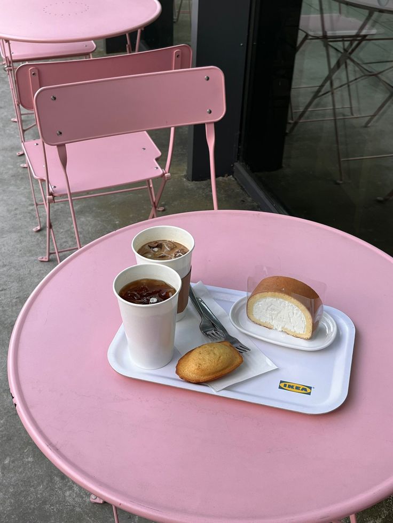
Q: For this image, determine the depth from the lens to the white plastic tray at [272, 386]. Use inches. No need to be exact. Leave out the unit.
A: 43
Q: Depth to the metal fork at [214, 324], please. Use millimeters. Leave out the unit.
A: 1194
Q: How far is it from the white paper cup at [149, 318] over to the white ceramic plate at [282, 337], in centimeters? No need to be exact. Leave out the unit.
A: 21
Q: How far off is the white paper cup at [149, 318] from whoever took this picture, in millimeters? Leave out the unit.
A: 1069
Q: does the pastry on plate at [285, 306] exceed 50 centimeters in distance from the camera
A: Yes
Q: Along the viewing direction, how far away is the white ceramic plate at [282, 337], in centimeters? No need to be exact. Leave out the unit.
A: 117
